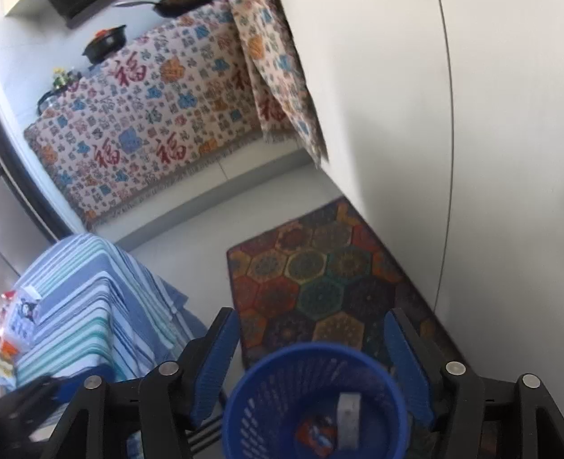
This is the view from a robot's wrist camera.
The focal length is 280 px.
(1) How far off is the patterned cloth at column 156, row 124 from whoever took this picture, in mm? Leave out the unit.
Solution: 857
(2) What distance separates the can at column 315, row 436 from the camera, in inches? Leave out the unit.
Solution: 16.7
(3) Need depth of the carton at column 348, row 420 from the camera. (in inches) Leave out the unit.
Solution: 15.8
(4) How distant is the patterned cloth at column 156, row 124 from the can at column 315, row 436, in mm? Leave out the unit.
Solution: 1016
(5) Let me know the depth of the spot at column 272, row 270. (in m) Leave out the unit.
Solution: 0.811
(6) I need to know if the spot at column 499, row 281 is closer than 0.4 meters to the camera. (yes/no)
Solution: yes
